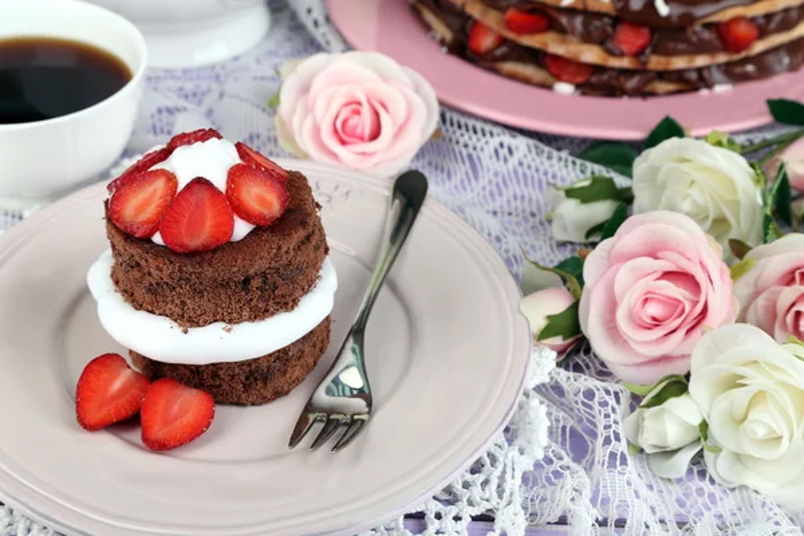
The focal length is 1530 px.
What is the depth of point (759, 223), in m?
0.70
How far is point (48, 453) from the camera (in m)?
0.58
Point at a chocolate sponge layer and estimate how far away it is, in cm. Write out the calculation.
Position in the image: (227, 268)
Edges: (119, 290), (326, 247)
Apparent size = sqrt((326 - 119)^2 + (290 - 247)^2) = 211 px
Actual size: about 8.4 cm
Distance from the camera = focal length * actual size / apparent size = 1530 * 8.4 / 211 = 60.9 cm
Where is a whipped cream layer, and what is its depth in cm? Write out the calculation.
Position in the image: (205, 337)
Edges: (101, 323), (318, 323)
Apparent size = 318 - 101 = 217 px
Actual size: about 8.7 cm
Distance from the camera = focal length * actual size / apparent size = 1530 * 8.7 / 217 = 61.3 cm
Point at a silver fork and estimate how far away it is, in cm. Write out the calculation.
Position in the image: (350, 359)
Edges: (315, 448), (417, 172)
Apparent size = sqrt((417 - 315)^2 + (448 - 172)^2) = 294 px
Actual size: about 12.0 cm
Distance from the camera = focal length * actual size / apparent size = 1530 * 12.0 / 294 = 62.4 cm
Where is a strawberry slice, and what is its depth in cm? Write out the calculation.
Position in the image: (107, 391)
Edges: (81, 425), (129, 367)
Apparent size = sqrt((129 - 81)^2 + (425 - 367)^2) = 75 px
Actual size: about 2.9 cm
Distance from the camera = focal length * actual size / apparent size = 1530 * 2.9 / 75 = 59.2 cm
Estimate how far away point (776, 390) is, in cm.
60.0
